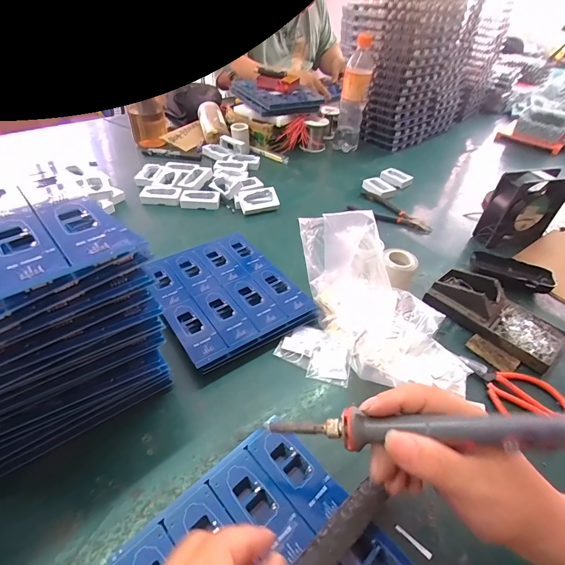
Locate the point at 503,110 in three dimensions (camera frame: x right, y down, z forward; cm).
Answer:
(80.3, -62.3, 125.1)

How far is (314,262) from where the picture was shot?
19.65 inches

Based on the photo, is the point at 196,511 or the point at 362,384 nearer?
the point at 196,511

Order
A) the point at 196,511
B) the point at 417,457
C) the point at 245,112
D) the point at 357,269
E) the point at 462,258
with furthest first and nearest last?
the point at 245,112 → the point at 462,258 → the point at 357,269 → the point at 196,511 → the point at 417,457

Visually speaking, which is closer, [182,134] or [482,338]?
[482,338]

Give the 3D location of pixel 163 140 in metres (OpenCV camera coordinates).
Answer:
(-0.274, -0.328, 0.795)

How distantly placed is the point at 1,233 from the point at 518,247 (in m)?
0.690

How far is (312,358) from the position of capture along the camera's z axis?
0.401 m

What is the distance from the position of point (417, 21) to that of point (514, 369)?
0.734 meters

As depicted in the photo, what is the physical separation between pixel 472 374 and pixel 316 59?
142.9cm

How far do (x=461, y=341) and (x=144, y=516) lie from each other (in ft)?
1.281

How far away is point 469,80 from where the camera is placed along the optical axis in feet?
3.448

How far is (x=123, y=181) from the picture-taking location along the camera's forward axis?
660 millimetres

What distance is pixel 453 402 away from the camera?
0.227 meters

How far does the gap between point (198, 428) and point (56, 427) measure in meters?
0.123

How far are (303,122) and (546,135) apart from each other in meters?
0.724

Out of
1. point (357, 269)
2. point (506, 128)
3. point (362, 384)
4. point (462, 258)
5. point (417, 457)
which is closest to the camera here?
point (417, 457)

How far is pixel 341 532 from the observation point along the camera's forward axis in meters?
0.251

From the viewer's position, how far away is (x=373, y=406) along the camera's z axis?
0.229 meters

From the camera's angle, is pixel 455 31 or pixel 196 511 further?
pixel 455 31

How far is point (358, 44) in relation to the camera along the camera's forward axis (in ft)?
2.482

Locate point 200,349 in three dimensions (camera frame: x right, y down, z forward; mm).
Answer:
(-87, 71, 366)

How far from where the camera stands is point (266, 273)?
47.1 cm
